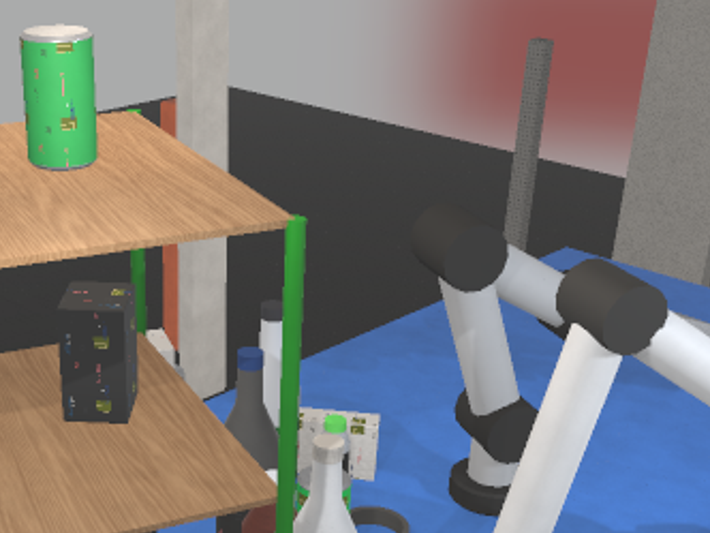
- the point at (242, 200) camera depth: 39.3 inches
- measured depth of the point at (93, 125): 41.9 inches
- spatial distance the point at (93, 125) to the point at (582, 422): 21.5 inches
- depth of the point at (582, 422): 44.6 inches
